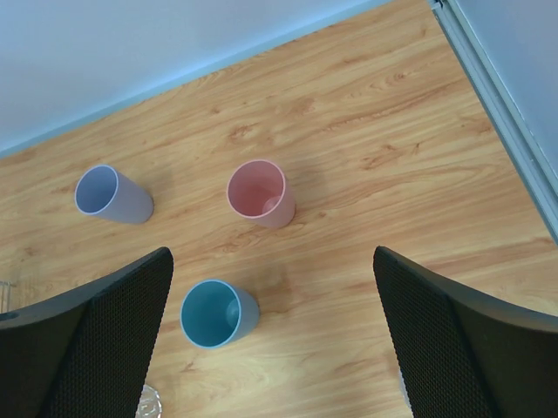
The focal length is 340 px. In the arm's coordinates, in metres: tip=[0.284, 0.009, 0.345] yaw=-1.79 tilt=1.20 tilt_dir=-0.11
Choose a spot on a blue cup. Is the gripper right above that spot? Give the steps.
Blue cup: pixel (220, 313)
Where the gripper would land: (344, 298)
Gap right in the picture ≈ -0.170 m
Gap up in the picture ≈ -0.017 m
Picture right, in the arm's axes = (cos(yaw), sin(yaw)) = (cos(-1.79), sin(-1.79)) = (-0.217, -0.976)
Picture up, in the arm's axes = (-sin(yaw), cos(yaw)) = (0.976, -0.217)
Move = gap right * picture right + gap up * picture up = -0.170 * (-0.217, -0.976) + (-0.017) * (0.976, -0.217) = (0.020, 0.170) m
Target = tip + move = (0.284, 0.009) + (0.020, 0.170) = (0.304, 0.179) m
Length of the move = sqrt(0.020^2 + 0.170^2) = 0.171 m
Lined up (within 0.02 m)? 0.171 >= 0.02, so no
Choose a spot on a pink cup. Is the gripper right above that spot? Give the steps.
Pink cup: pixel (258, 191)
Where the gripper would land: (344, 298)
Gap right in the picture ≈ -0.109 m
Gap up in the picture ≈ 0.151 m
Picture right, in the arm's axes = (cos(yaw), sin(yaw)) = (cos(-1.79), sin(-1.79)) = (-0.217, -0.976)
Picture up, in the arm's axes = (-sin(yaw), cos(yaw)) = (0.976, -0.217)
Move = gap right * picture right + gap up * picture up = -0.109 * (-0.217, -0.976) + 0.151 * (0.976, -0.217) = (0.171, 0.074) m
Target = tip + move = (0.284, 0.009) + (0.171, 0.074) = (0.455, 0.083) m
Length of the move = sqrt(0.171^2 + 0.074^2) = 0.186 m
Lined up (within 0.02 m)? 0.186 >= 0.02, so no
